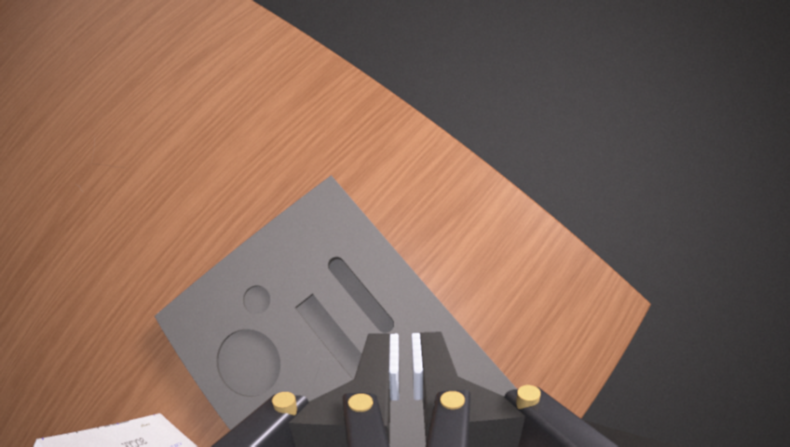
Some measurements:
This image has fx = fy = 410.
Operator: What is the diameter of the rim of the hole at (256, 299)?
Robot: 0.018m
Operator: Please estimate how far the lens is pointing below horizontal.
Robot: 73°
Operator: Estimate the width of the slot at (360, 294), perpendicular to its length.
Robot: 0.011m
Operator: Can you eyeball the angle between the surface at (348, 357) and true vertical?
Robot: 90°
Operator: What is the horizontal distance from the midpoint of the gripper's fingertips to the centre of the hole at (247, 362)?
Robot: 0.089m
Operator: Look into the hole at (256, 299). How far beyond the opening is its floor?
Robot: 0.003m
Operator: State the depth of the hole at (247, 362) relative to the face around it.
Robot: 0.004m
